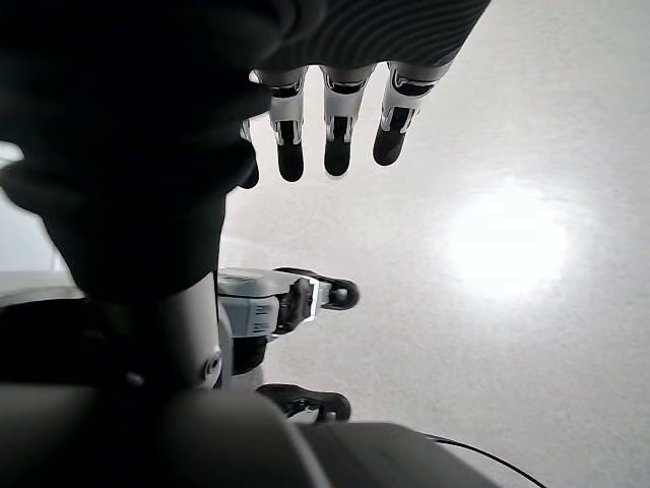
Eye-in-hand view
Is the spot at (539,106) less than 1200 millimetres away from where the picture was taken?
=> Yes.
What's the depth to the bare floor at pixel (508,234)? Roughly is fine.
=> 576 millimetres.
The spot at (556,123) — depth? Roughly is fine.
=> 587 millimetres.
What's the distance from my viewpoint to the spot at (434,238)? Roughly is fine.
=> 609 millimetres.
